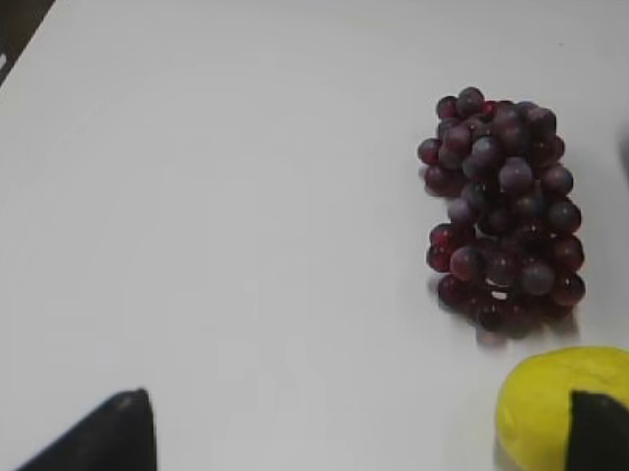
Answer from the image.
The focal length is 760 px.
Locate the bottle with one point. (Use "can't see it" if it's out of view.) can't see it
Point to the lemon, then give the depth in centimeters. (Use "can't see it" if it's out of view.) (539, 409), 31 centimetres
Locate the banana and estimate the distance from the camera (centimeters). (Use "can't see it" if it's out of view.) can't see it
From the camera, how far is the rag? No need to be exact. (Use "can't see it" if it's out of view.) can't see it
